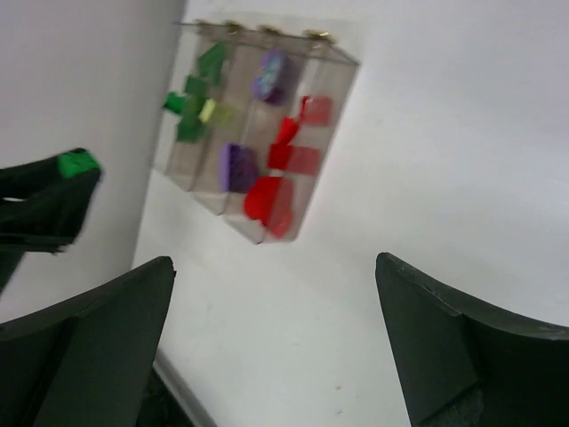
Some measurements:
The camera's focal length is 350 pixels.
Looking at this photo, what's the depth of pixel (60, 100)? (Unit: inches) Digits only.
24.9
Relative to the camera, is pixel (162, 277) nearer than pixel (100, 218)? True or false?
true
Assess if pixel (244, 156) is at a larger distance from the camera than pixel (351, 414). True or false?
true
Is it pixel (293, 136) or pixel (74, 57) that's closer to the camera?
pixel (293, 136)
Compute the norm of the vector from pixel (100, 218) to pixel (60, 100). (Unit: inches) Digits only.
9.9
